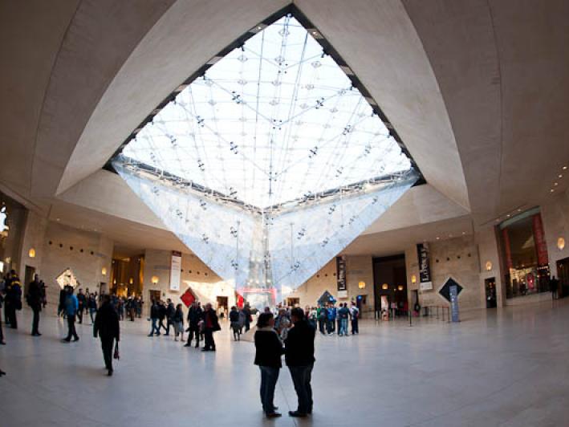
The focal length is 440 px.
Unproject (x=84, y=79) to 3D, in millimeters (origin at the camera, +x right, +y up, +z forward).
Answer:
(-5362, 3611, 11901)

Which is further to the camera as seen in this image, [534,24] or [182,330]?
[182,330]

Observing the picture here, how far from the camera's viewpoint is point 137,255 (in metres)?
40.6

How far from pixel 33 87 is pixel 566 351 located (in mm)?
13634

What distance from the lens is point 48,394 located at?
5.38 m

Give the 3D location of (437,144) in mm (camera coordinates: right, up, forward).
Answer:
(6150, 2784, 17440)

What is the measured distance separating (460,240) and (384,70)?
806 inches

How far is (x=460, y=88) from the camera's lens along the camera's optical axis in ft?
40.9

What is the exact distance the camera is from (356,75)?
57.1ft

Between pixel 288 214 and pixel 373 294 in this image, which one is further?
pixel 373 294

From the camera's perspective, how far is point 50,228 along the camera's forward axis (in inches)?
1083

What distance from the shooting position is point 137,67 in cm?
1258

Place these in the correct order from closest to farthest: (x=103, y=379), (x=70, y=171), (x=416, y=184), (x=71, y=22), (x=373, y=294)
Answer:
(x=103, y=379)
(x=71, y=22)
(x=70, y=171)
(x=416, y=184)
(x=373, y=294)

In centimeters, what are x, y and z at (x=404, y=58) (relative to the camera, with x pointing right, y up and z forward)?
(353, 455, 1276)

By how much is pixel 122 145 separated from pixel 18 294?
11723 mm

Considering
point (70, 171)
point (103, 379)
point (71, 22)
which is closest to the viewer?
point (103, 379)

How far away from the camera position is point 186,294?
16.8 metres

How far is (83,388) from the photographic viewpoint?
5.94m

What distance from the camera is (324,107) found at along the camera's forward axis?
2091 cm

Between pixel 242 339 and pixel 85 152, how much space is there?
9.66 metres

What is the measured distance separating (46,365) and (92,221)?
21.5m

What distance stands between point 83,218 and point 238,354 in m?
18.7

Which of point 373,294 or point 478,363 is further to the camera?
point 373,294
